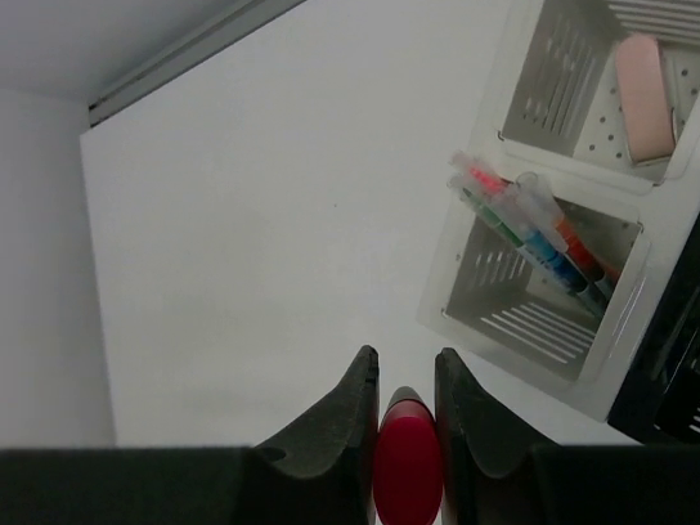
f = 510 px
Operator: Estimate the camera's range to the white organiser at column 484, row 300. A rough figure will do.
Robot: 290 mm
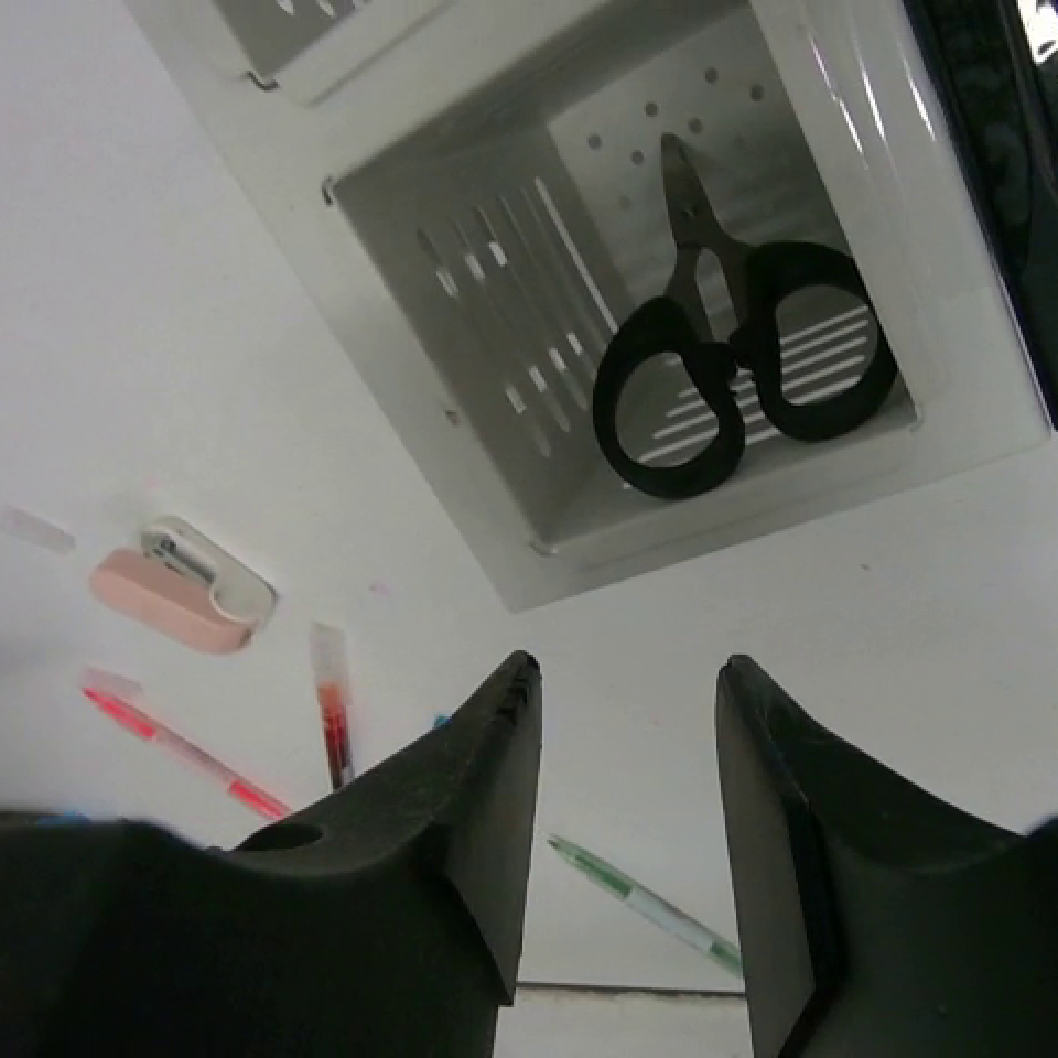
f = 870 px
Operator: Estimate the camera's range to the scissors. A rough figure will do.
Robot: 173 mm
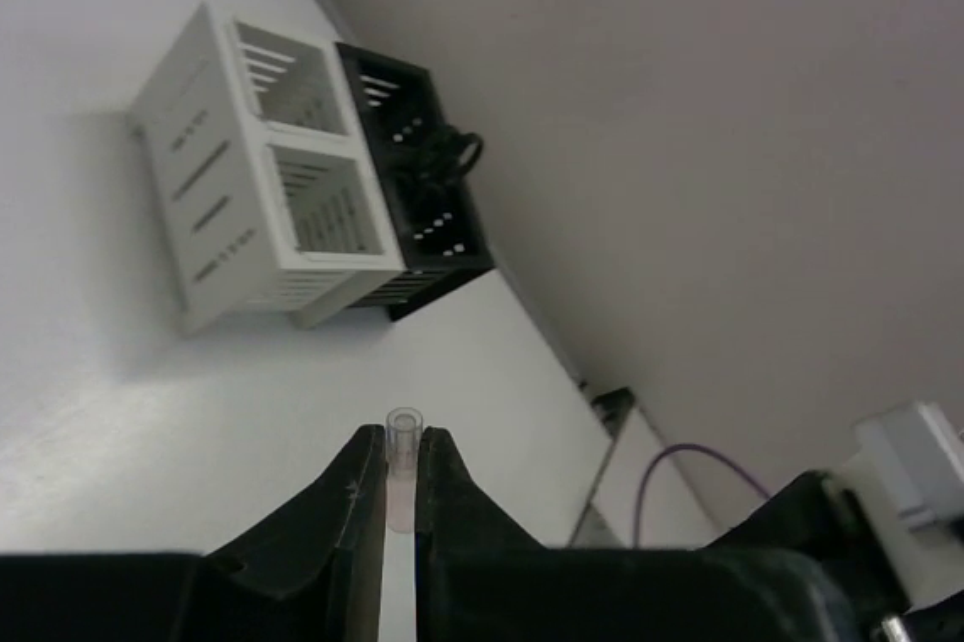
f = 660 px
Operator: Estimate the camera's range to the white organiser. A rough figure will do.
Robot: 408 mm
